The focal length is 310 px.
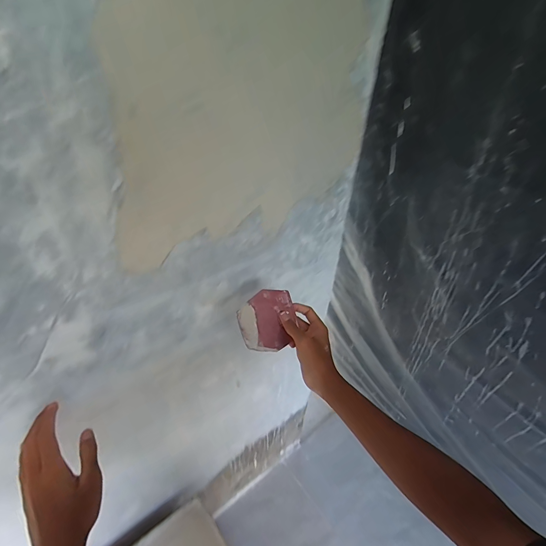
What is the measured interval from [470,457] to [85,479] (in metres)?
1.110

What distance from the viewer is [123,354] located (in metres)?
0.471

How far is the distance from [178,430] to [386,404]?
0.928 m

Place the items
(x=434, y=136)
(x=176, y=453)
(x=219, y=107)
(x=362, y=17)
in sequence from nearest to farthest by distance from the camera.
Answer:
(x=219, y=107), (x=362, y=17), (x=434, y=136), (x=176, y=453)

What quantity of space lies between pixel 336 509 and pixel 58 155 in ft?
4.574

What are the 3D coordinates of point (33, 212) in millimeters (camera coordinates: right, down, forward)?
(-235, -60, 304)

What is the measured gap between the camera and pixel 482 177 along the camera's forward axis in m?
0.503

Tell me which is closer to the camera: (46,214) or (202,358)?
(46,214)

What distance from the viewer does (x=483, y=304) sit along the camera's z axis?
63.1cm

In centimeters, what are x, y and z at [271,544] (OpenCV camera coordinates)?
(-0.6, 97.0, 110.7)

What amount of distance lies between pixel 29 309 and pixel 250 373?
0.492 metres

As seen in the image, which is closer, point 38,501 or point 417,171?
point 38,501

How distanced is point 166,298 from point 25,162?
0.776ft

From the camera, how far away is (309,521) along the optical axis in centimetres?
115.6

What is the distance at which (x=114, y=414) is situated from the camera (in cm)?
51.9

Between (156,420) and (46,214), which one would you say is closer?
(46,214)

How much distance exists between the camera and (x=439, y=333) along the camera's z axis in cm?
79.3

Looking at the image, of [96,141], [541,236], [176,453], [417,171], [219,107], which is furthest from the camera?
[176,453]

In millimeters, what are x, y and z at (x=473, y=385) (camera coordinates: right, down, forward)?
(510, 285, 788)

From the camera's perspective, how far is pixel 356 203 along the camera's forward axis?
773 mm

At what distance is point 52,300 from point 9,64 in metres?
0.234

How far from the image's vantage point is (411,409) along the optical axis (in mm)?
1151

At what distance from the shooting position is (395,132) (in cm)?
58.0
